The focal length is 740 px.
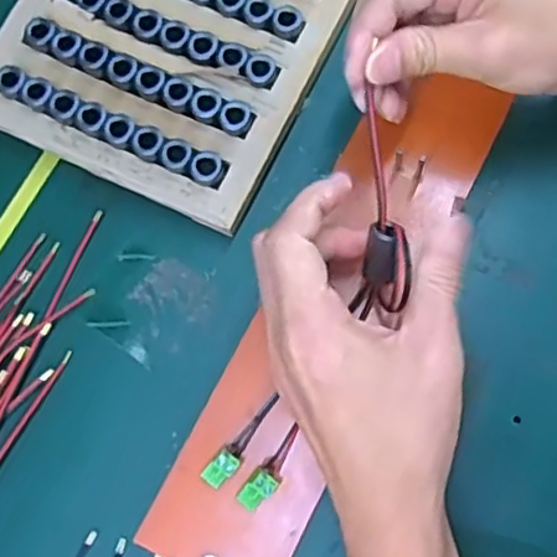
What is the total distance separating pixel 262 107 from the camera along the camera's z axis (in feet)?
1.32

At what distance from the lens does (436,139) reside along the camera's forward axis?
40.3cm

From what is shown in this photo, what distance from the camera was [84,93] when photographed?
41.8 cm

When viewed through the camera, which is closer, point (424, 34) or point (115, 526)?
point (424, 34)

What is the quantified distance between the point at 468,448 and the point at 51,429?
215 millimetres

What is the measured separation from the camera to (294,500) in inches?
15.02

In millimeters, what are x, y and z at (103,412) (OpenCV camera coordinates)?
(-90, 68, 406)

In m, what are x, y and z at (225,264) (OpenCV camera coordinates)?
(-0.029, -0.008, 0.412)

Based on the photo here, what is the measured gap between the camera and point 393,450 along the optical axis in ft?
1.01

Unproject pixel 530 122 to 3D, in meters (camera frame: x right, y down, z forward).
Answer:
(0.143, -0.089, 0.405)

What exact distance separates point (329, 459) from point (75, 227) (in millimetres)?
197

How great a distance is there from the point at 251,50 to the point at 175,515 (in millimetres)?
246

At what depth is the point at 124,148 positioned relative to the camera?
0.40 metres

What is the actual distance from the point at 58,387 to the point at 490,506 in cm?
23.0

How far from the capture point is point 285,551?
377 mm

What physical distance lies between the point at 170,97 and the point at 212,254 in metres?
0.09

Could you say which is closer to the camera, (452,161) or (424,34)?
(424,34)

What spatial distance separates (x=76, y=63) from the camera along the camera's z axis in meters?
0.41

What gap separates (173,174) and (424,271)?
0.493 ft

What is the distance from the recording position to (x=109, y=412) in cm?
40.6
